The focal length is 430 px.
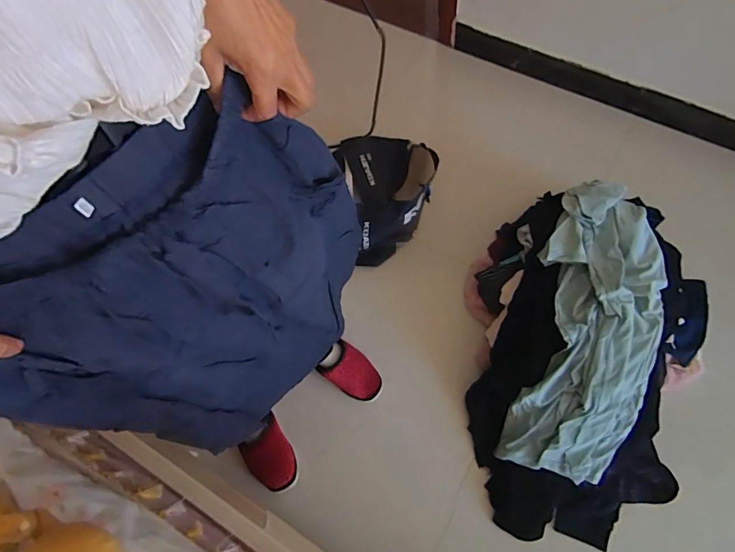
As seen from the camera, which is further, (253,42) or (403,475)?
(403,475)

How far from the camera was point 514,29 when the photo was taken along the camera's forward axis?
4.468 feet

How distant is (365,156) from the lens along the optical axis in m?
1.29

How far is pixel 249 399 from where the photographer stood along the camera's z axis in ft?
2.63

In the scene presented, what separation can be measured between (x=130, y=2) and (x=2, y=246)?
230 millimetres

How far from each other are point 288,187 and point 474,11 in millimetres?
1267

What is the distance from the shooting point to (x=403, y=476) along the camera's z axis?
98.8cm

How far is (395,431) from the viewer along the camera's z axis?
1.03 metres

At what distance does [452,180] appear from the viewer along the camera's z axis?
5.747 ft

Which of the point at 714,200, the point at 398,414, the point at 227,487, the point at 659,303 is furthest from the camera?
the point at 714,200

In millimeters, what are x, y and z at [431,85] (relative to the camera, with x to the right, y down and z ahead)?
(273, -791, 1763)

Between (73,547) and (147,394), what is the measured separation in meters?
0.19

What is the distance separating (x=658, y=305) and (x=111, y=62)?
93.2cm

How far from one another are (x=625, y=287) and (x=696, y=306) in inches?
11.52

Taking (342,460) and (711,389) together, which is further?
(711,389)

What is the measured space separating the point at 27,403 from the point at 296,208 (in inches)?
14.63

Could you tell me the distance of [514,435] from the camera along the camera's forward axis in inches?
36.28

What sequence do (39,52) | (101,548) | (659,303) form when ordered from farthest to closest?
(659,303)
(101,548)
(39,52)

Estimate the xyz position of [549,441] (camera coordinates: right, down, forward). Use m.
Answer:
(0.394, 0.355, 0.888)

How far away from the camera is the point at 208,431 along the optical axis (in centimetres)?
77.4

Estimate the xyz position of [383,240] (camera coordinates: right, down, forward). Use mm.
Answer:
(49, -99, 1200)

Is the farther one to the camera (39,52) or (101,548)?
(101,548)

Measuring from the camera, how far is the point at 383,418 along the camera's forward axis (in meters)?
1.04
